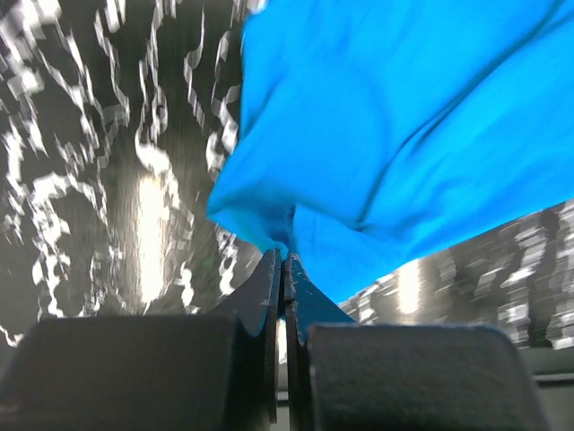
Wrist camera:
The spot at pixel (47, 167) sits 10 in from the camera.
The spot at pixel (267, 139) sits 11 in from the camera.
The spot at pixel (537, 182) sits 13 in from the camera.
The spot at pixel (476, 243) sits 13 in from the camera.
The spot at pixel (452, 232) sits 12 in from the camera.
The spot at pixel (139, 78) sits 11 in from the camera.
